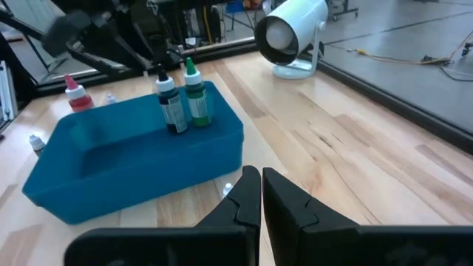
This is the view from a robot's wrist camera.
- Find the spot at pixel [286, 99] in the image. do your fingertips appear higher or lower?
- lower
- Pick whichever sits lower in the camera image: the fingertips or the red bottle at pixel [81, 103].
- the fingertips
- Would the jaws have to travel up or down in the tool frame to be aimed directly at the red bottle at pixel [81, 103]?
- down
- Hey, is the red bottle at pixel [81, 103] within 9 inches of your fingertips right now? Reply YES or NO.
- NO
